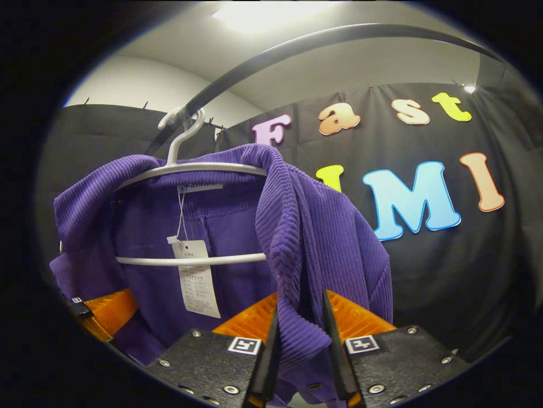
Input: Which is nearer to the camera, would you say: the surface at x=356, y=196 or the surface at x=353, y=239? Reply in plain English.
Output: Between the surface at x=356, y=196 and the surface at x=353, y=239, the one more in the foreground is the surface at x=353, y=239.
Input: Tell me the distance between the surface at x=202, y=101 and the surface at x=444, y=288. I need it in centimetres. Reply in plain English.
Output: The estimated distance from the surface at x=444, y=288 to the surface at x=202, y=101 is 78 centimetres.
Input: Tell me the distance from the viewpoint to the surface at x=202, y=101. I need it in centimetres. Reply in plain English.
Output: From where the picture was taken, the surface at x=202, y=101 is about 15 centimetres away.
